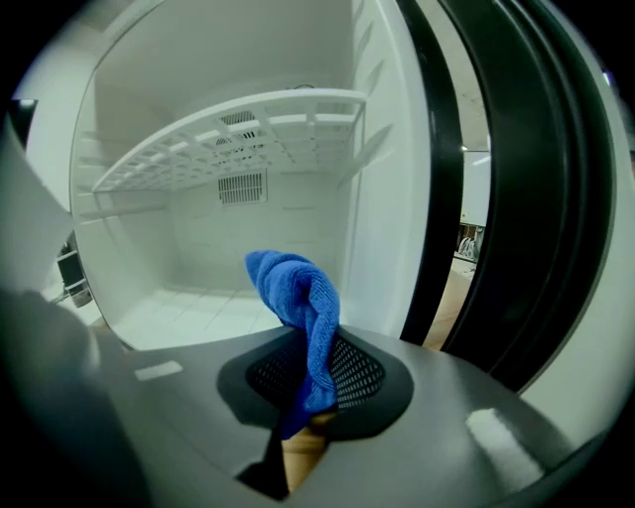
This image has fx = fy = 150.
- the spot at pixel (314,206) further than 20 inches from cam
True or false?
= false
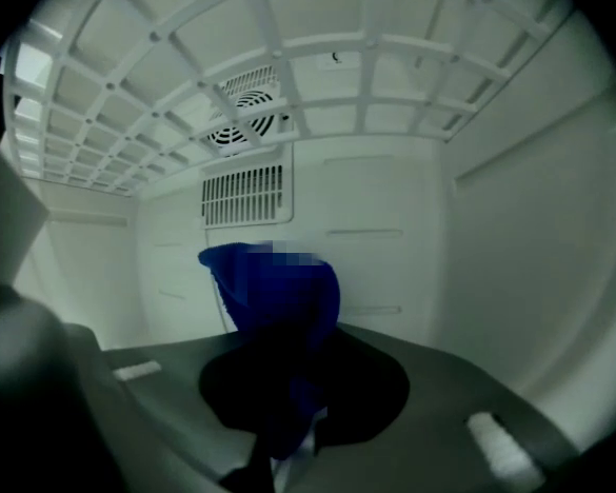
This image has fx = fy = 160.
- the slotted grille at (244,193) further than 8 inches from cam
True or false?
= false
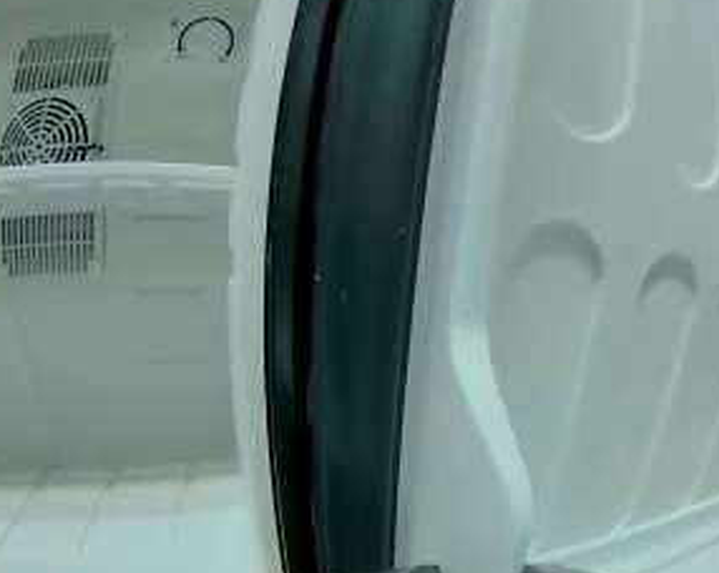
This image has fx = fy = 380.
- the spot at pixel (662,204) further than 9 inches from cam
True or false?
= false
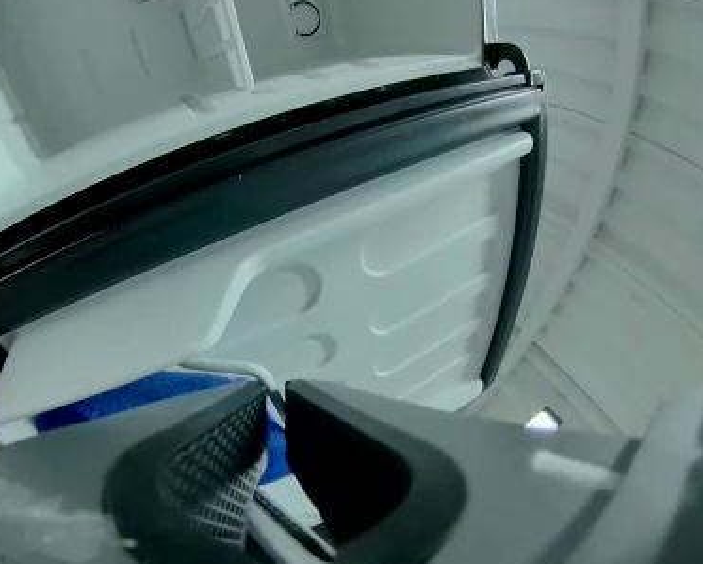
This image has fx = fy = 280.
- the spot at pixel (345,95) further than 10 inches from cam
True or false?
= false
